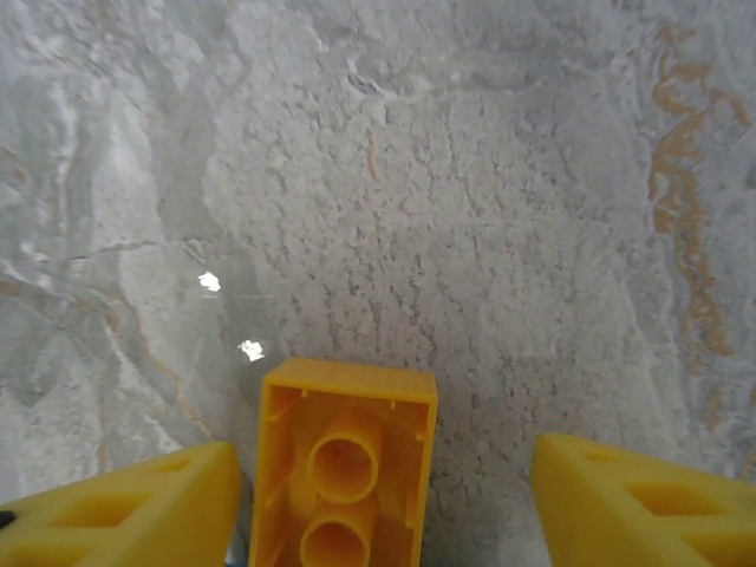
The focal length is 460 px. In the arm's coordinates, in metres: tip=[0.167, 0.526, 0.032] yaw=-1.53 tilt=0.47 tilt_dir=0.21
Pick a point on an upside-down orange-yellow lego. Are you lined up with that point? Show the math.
Upside-down orange-yellow lego: pixel (344, 474)
Where the gripper would land: (384, 458)
Error right in the picture: about -0.007 m
Error up in the picture: about -0.001 m
Picture right, in the arm's axes = (cos(yaw), sin(yaw)) = (cos(-1.53), sin(-1.53)) = (0.041, -0.999)
Picture up, in the arm's axes = (-sin(yaw), cos(yaw)) = (0.999, 0.041)
Move = error right * picture right + error up * picture up = -0.007 * (0.041, -0.999) + (-0.001) * (0.999, 0.041) = (-0.001, 0.007) m
New position = tip + move = (0.167, 0.526) + (-0.001, 0.007) = (0.166, 0.533) m
Length of the move = sqrt((-0.001)^2 + 0.007^2) = 0.007 m
Lined up (within 0.02 m)? 0.007 < 0.02, so yes
